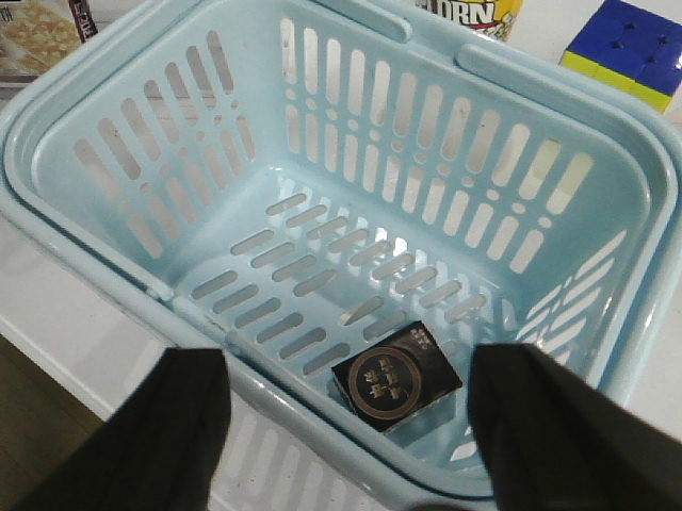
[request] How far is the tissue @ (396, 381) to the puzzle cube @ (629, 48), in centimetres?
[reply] ~32.7 cm.
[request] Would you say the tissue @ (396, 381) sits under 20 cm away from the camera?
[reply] No.
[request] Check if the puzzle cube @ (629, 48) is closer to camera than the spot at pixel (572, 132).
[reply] No.
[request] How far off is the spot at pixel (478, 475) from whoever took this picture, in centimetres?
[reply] ~19.5 cm.
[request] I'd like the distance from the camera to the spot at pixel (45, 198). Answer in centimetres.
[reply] ~26.9 cm.
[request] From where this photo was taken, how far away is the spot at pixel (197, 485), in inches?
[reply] ~3.5 in.
